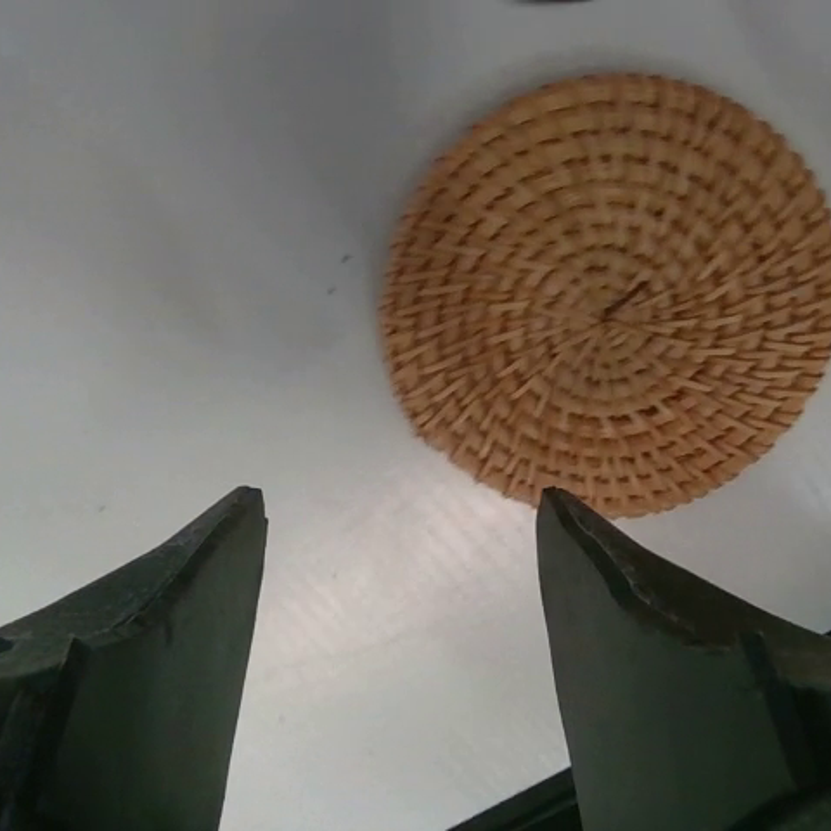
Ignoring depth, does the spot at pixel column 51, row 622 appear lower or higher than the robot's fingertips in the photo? lower
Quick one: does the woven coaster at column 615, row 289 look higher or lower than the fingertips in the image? higher
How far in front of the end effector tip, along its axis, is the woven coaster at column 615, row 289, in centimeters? 4.2 centimeters
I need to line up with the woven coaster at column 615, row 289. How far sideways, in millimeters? 46 millimeters to the right
